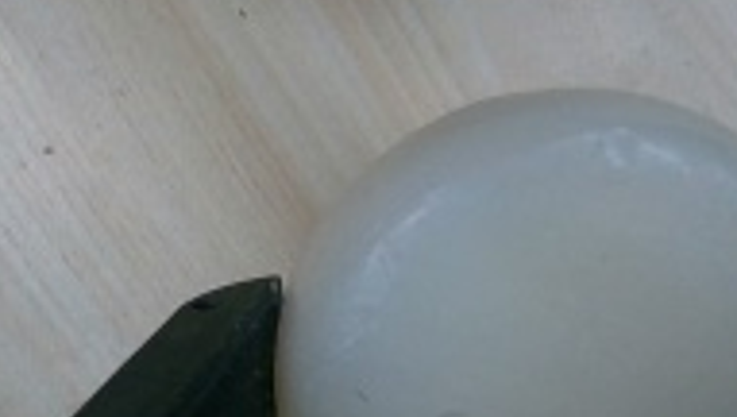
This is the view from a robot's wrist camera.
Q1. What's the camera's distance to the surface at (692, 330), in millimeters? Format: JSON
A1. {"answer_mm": 72}

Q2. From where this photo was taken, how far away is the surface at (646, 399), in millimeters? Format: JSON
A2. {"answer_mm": 73}

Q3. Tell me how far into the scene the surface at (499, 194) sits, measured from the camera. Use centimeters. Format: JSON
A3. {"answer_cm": 7.4}

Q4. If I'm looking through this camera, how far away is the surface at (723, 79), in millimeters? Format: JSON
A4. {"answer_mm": 167}

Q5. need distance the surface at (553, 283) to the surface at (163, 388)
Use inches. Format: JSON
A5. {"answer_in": 1.4}

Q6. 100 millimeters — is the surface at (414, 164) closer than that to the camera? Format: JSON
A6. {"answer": true}

